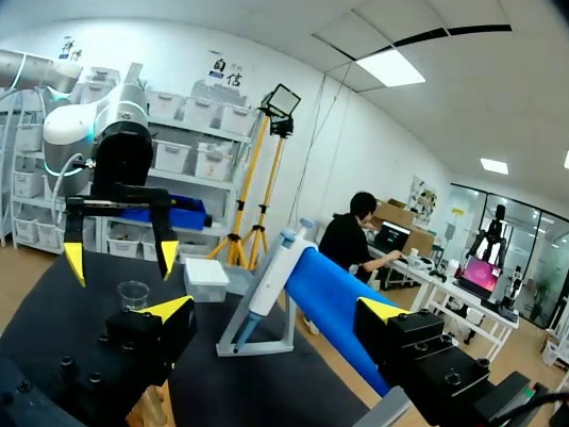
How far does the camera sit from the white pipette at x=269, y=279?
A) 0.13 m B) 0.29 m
B
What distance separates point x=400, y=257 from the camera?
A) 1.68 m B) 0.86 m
A
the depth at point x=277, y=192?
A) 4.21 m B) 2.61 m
B
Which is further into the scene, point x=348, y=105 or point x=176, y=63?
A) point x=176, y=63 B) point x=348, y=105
B
